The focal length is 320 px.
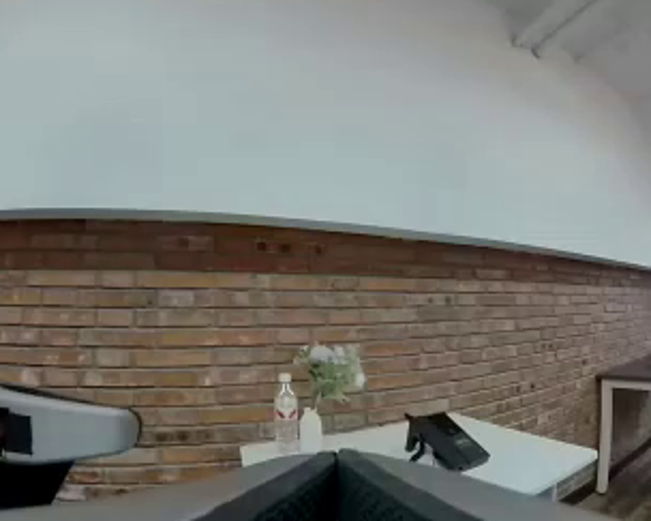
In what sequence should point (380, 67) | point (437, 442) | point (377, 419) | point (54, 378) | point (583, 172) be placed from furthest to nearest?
point (583, 172) > point (380, 67) > point (377, 419) > point (54, 378) > point (437, 442)

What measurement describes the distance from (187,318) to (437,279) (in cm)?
93.4

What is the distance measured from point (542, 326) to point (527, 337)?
135 millimetres

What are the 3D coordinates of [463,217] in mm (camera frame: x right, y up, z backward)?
(526, 171, -1179)

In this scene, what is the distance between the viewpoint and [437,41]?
1388 mm

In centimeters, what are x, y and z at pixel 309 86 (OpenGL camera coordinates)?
(-5.9, 61.5, -108.7)

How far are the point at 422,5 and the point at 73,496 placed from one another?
2513 mm

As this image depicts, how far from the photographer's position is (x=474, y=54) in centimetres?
146.4

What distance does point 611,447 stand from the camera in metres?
1.363

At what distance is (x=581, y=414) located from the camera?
1401mm

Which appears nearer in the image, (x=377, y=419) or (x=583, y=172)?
(x=377, y=419)

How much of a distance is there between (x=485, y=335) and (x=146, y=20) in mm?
1804

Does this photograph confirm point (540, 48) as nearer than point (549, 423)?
No

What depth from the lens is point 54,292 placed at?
827 millimetres

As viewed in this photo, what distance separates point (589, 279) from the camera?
1.619m

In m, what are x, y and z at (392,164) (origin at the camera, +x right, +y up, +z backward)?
(0.237, 0.346, -1.124)

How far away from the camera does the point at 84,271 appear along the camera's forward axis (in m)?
0.871

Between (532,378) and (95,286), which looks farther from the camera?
(532,378)

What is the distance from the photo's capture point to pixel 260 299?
3.351ft

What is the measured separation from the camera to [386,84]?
1.205 meters

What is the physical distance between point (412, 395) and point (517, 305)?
700mm

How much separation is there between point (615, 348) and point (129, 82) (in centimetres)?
284.0

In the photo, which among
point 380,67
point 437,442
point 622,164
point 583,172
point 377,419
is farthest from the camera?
point 622,164
